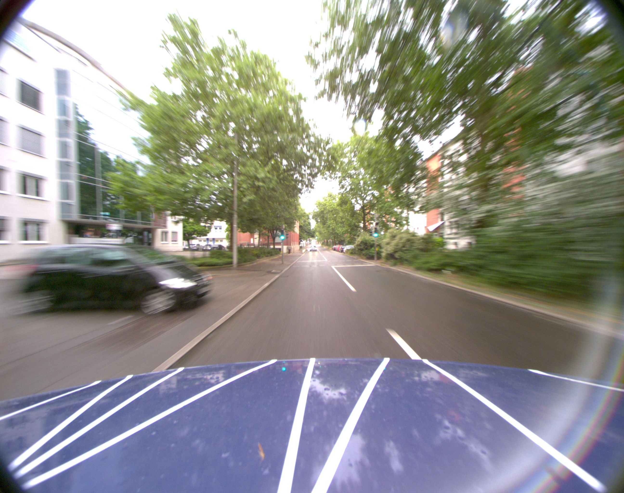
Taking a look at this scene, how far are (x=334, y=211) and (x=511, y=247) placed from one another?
199 feet

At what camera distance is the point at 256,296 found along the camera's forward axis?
7.51 meters

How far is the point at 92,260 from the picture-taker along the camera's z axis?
4.79 m

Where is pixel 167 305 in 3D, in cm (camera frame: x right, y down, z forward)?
(-318, 124, 479)

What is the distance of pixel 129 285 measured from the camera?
4738 millimetres

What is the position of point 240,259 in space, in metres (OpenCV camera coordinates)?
(-5.35, 0.78, 16.13)

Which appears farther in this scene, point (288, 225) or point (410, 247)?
point (288, 225)

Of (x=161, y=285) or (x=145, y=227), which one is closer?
(x=161, y=285)

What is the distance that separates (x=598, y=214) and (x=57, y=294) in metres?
11.1

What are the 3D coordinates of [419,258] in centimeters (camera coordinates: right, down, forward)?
(562, 51, 1156)

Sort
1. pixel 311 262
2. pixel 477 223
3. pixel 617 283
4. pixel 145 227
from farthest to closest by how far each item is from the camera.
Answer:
pixel 145 227
pixel 311 262
pixel 477 223
pixel 617 283

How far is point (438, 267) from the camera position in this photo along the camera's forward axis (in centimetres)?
887

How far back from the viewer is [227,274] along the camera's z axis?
12.4m

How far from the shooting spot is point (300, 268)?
1658cm

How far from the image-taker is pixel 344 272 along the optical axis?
13.2 meters

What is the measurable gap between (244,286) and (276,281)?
1758mm

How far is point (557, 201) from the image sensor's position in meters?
5.28

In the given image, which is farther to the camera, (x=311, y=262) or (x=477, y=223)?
(x=311, y=262)

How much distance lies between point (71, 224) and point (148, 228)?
804 cm

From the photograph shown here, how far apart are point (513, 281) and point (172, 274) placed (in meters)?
8.54

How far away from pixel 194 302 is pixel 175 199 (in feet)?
32.8

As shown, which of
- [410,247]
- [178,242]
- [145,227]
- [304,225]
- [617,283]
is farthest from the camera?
[304,225]

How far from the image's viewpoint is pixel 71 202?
1748 centimetres
